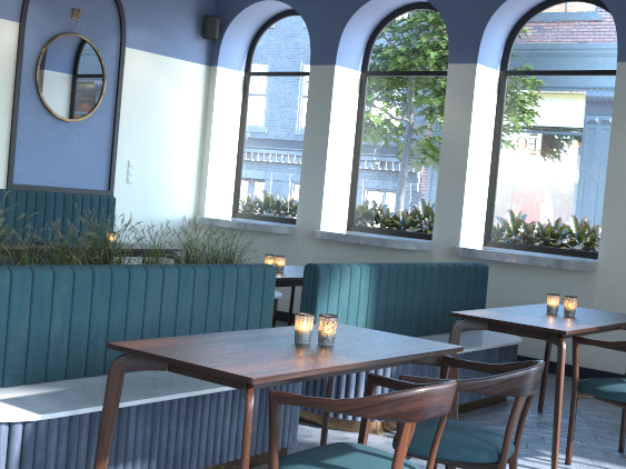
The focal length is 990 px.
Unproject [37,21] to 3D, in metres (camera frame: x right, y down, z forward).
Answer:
(-2.57, -1.98, 9.08)

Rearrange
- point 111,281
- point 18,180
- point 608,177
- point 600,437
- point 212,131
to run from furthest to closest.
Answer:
point 212,131
point 18,180
point 608,177
point 600,437
point 111,281

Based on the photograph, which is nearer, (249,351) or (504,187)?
(249,351)

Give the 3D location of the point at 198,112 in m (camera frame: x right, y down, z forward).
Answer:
(-1.28, -1.36, 10.94)

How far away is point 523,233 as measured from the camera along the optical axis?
930cm

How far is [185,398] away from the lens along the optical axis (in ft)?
14.2

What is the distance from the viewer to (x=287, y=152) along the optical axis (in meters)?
11.0

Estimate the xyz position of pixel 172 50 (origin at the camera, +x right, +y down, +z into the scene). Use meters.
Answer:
(-1.51, -1.98, 10.52)

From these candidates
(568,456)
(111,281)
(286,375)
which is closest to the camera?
(286,375)

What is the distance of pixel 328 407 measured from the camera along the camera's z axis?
3116mm

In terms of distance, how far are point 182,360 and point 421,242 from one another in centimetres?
605

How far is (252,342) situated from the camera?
3.89 meters

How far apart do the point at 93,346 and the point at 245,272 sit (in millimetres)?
1060

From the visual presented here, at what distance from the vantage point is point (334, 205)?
33.6 feet

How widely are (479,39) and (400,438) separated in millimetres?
6540

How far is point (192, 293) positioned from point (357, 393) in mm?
1314

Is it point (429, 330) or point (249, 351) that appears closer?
point (249, 351)

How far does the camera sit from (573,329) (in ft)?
17.6

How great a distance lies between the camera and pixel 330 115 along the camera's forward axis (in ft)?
32.9

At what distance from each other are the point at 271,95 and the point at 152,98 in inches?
57.1

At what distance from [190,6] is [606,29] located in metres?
4.40

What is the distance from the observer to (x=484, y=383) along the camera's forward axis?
12.0 ft

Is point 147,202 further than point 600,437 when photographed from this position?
Yes
